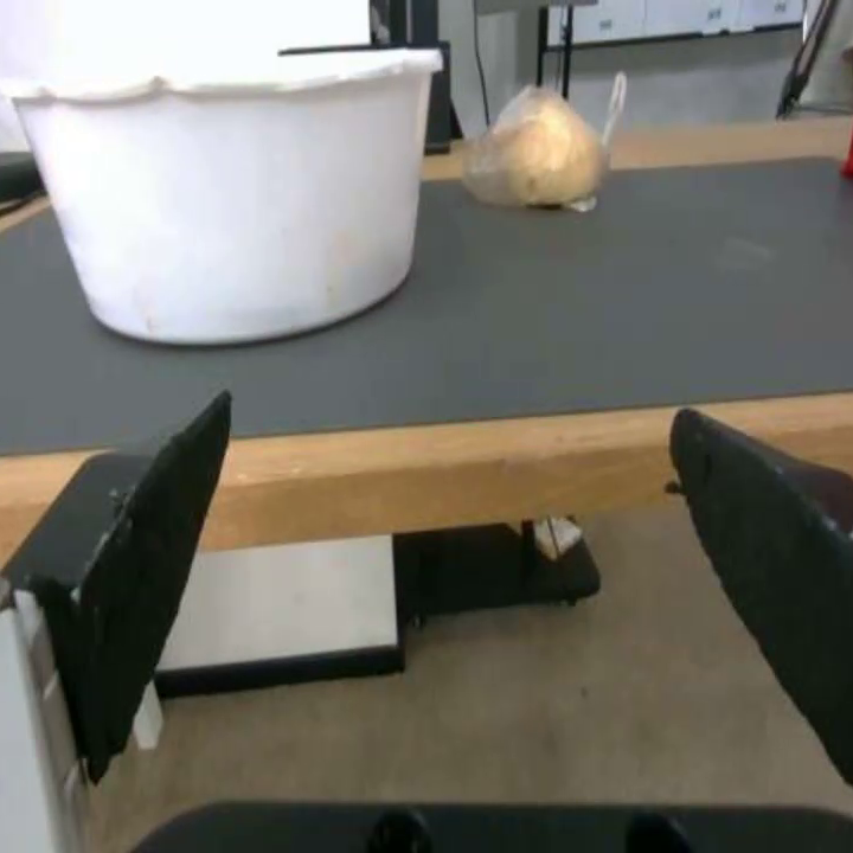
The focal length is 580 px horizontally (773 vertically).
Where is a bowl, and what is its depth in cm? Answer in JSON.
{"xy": [229, 203], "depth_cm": 25.1}
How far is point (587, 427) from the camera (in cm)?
22.5
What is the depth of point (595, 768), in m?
1.047
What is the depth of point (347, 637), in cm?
116.9
